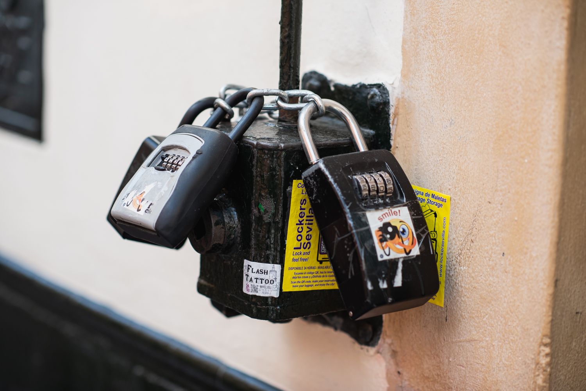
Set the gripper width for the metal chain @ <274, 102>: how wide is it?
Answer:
24 millimeters.
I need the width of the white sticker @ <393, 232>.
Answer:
39 millimeters.
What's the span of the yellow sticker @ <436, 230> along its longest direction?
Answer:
94 millimeters.
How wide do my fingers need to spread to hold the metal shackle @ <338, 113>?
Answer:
48 millimeters.
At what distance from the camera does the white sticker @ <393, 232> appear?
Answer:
597 millimeters.
